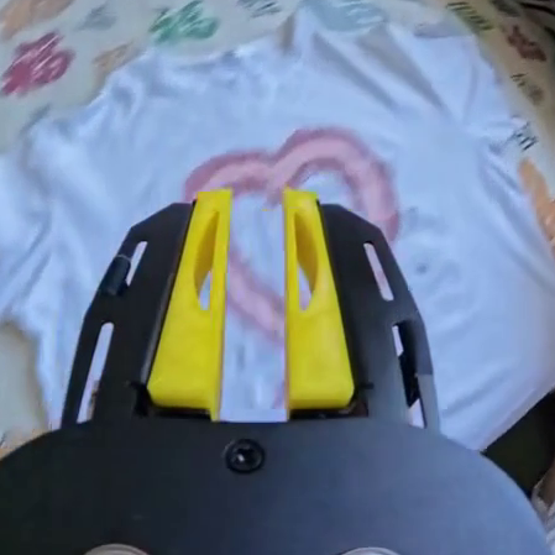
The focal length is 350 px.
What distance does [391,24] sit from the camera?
49.5cm

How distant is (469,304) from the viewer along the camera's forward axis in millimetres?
411

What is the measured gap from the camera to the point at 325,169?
421 mm

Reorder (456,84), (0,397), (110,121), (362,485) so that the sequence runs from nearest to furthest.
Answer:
(362,485), (0,397), (110,121), (456,84)

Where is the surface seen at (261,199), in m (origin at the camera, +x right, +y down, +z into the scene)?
(-0.019, -0.092, 0.407)

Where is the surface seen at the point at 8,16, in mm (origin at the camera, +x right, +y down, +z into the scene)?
(-570, -500, 436)

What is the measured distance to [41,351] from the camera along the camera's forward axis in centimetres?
35.4

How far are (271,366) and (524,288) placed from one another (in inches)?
14.02

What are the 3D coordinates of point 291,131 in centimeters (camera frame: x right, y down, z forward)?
(1.9, -18.9, 42.6)

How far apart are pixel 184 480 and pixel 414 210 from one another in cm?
43.4

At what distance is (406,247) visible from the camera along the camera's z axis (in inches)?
16.34

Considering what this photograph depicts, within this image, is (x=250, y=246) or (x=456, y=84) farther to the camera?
(x=456, y=84)

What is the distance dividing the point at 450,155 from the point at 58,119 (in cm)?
58.0

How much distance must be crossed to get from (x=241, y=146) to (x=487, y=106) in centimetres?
43.1

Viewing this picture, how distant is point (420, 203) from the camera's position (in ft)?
1.400

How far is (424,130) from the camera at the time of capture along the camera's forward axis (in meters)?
0.448

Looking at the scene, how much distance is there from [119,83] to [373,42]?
1.390 feet

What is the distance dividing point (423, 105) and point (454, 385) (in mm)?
393

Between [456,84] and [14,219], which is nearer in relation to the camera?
[14,219]

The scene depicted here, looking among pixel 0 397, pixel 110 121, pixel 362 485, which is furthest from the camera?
pixel 110 121

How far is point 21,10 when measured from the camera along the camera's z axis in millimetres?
441

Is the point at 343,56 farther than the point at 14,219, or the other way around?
the point at 343,56

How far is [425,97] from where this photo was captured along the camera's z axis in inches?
18.19
